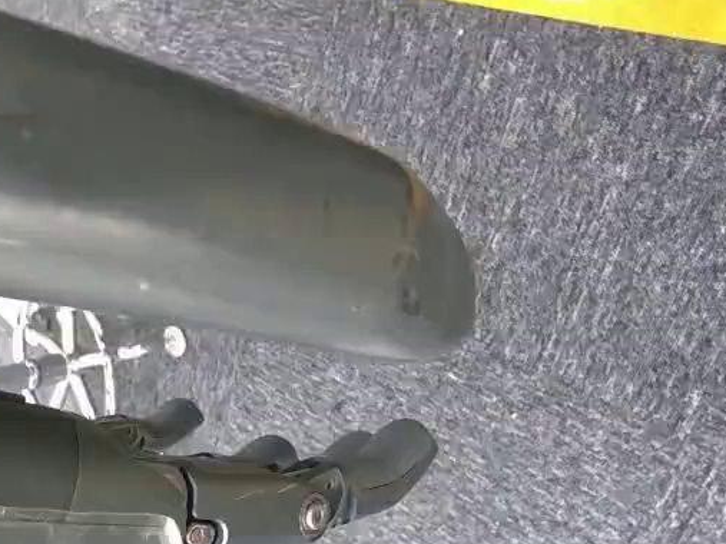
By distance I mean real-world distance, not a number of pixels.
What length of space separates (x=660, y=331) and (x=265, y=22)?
0.495 m

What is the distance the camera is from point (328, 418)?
71.4 centimetres

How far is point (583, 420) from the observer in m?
0.573

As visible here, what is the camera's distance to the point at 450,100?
590 mm

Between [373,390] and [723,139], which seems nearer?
[723,139]

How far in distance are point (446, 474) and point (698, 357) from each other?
25.6 cm

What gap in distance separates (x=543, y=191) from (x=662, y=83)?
0.114 m

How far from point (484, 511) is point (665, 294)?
0.272 metres

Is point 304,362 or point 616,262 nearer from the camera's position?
point 616,262

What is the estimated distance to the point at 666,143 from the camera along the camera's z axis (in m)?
0.511

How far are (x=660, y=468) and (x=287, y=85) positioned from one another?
20.06 inches

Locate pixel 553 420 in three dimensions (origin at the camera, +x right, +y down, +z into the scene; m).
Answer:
(0.168, 0.134, 0.585)

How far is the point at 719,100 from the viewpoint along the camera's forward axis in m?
0.493

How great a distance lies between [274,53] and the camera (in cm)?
68.2

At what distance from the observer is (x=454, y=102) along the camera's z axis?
1.928 ft

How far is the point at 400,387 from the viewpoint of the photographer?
0.659 m

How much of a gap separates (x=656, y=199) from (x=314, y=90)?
0.341m

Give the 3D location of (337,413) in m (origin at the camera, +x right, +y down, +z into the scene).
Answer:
(-0.031, 0.161, 0.706)

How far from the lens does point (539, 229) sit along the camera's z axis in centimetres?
56.6

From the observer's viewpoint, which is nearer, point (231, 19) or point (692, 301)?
point (692, 301)

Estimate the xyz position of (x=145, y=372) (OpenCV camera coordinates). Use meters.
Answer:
(-0.316, 0.147, 0.861)
